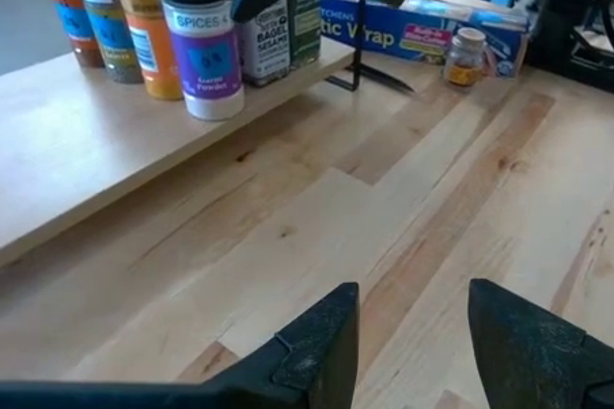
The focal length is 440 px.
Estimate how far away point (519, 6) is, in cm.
54.0
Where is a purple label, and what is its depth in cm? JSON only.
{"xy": [207, 53], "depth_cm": 31.0}
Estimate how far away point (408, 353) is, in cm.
27.3
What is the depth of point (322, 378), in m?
0.066
